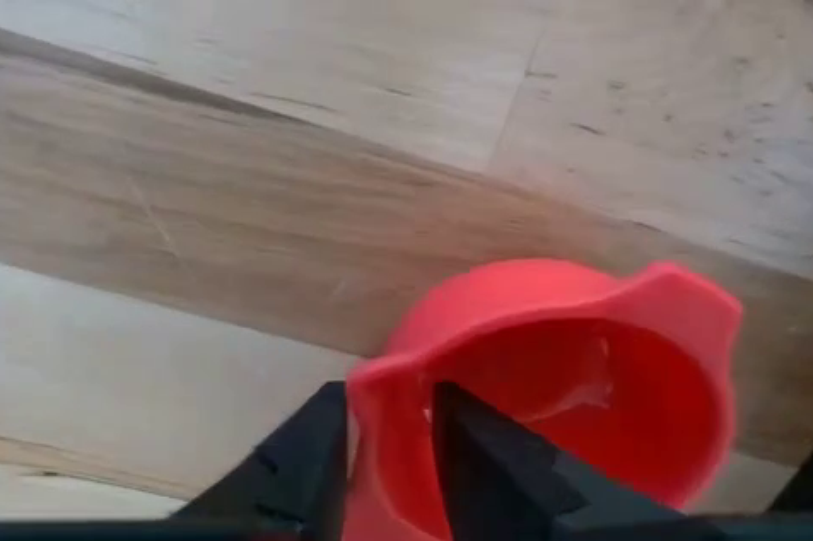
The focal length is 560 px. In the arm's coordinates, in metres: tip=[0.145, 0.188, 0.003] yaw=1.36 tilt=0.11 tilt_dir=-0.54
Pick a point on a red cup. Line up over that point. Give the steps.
Red cup: pixel (590, 350)
Where the gripper would land: (397, 404)
Offset right in the picture ≈ 0.042 m
Offset up in the picture ≈ 0.005 m
Picture right, in the arm's axes = (cos(yaw), sin(yaw)) = (cos(1.36), sin(1.36)) = (0.209, 0.978)
Picture up, in the arm's axes = (-sin(yaw), cos(yaw)) = (-0.978, 0.209)
Move = offset right · picture right + offset up · picture up = 0.042 · (0.209, 0.978) + 0.005 · (-0.978, 0.209) = (0.004, 0.042) m
Target = tip + move = (0.145, 0.188) + (0.004, 0.042) = (0.149, 0.230) m
Distance to move = √(0.004² + 0.042²) = 0.042 m
Already lined up (within 0.02 m)? 0.042 ≥ 0.02, so no
